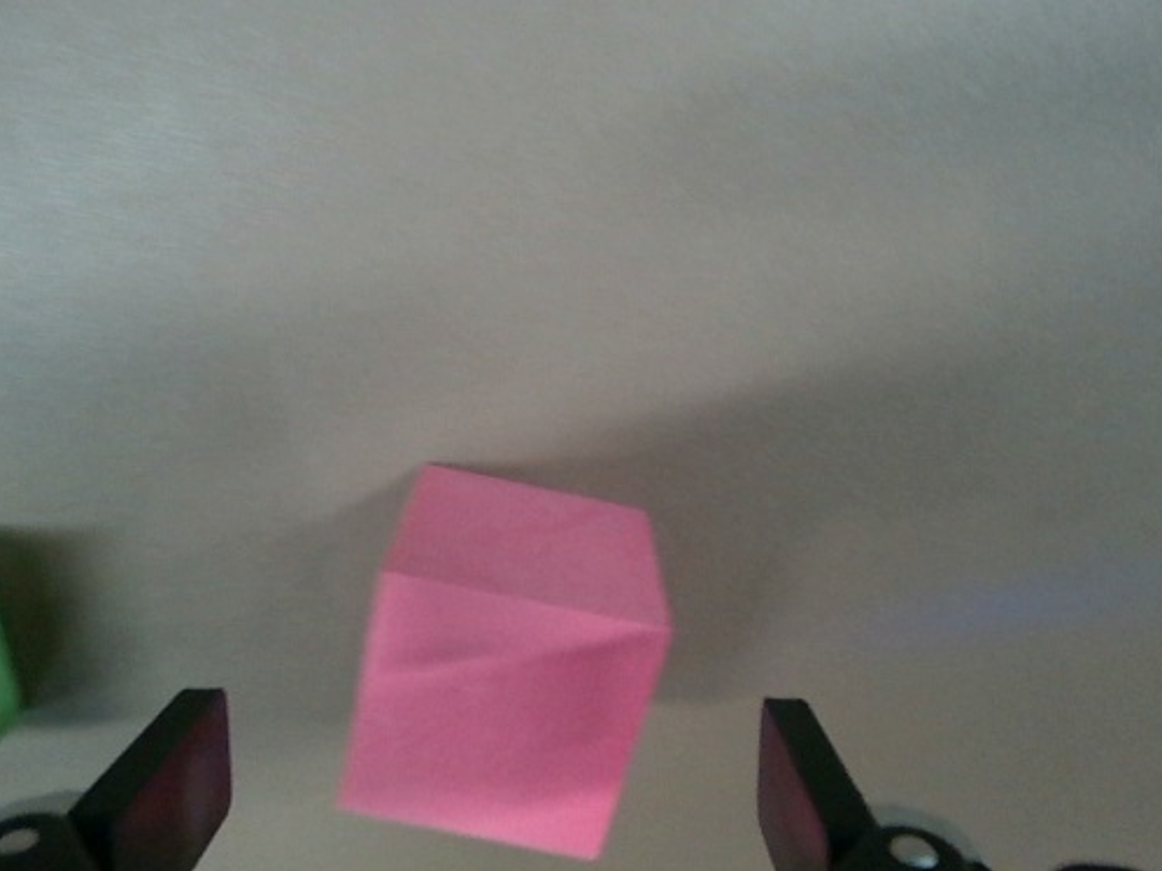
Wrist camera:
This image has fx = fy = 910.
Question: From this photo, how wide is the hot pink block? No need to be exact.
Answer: About 6 cm

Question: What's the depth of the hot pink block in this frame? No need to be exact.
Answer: About 19 cm

